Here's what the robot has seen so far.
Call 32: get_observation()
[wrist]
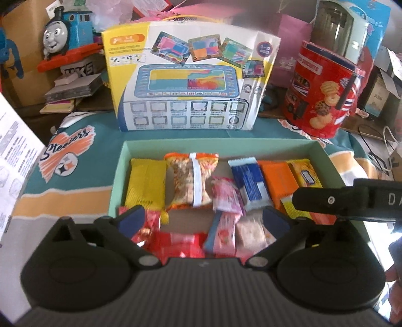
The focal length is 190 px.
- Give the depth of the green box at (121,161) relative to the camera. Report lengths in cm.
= 26.9
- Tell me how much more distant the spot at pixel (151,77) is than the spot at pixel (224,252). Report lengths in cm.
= 8.7
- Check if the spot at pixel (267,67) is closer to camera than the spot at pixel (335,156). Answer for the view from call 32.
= Yes.
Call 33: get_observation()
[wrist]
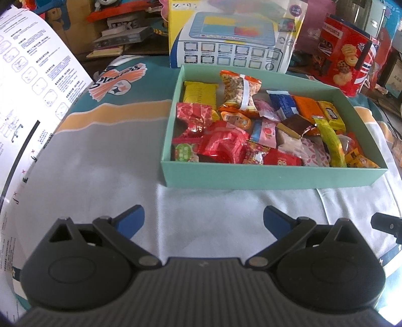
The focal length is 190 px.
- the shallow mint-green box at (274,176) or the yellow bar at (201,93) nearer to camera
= shallow mint-green box
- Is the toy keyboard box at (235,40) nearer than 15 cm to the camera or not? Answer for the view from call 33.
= No.
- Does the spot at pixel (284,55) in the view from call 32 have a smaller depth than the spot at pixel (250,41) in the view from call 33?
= No.
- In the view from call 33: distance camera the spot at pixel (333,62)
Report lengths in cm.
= 37.4
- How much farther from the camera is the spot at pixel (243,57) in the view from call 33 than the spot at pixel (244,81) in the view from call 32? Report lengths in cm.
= 7.3
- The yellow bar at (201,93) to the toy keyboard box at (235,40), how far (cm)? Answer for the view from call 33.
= 18.1
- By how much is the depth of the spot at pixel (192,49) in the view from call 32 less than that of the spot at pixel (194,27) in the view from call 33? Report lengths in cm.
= 6.8
